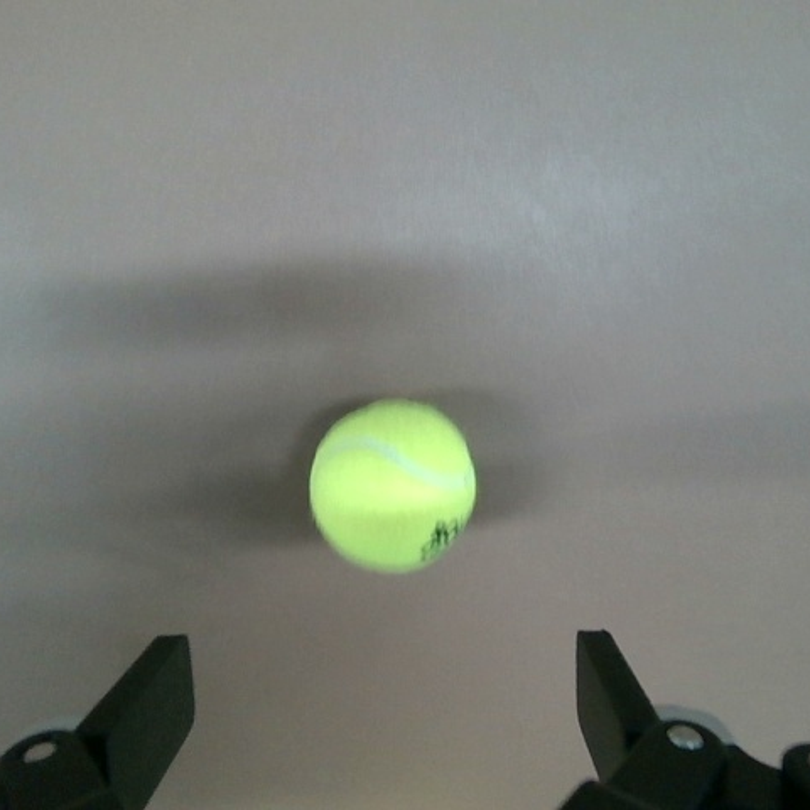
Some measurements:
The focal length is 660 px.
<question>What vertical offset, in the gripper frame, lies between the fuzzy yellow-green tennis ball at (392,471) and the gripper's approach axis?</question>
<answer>Up 25 mm.</answer>
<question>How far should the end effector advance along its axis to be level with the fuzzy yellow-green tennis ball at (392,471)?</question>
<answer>90 mm.</answer>
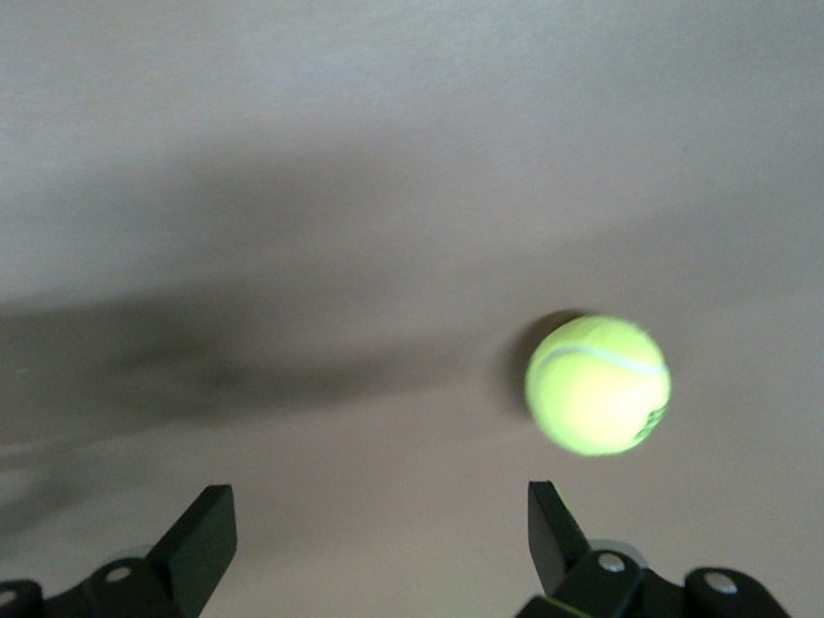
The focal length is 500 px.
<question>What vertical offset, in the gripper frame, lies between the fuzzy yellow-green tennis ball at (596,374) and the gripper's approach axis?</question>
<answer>Up 23 mm.</answer>
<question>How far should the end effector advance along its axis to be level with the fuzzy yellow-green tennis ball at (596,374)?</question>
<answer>68 mm.</answer>
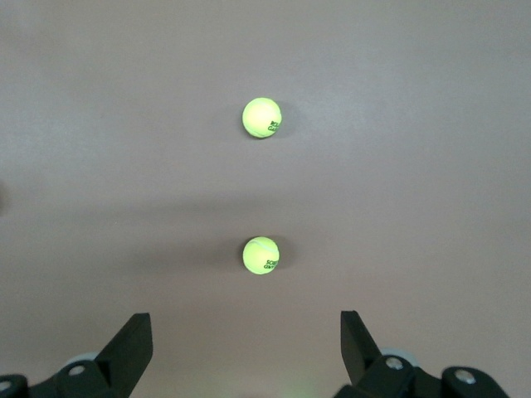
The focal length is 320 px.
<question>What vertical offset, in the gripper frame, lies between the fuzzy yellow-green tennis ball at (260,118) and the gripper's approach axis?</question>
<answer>Up 153 mm.</answer>
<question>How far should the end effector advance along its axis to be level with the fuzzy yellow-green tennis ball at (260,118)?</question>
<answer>399 mm.</answer>
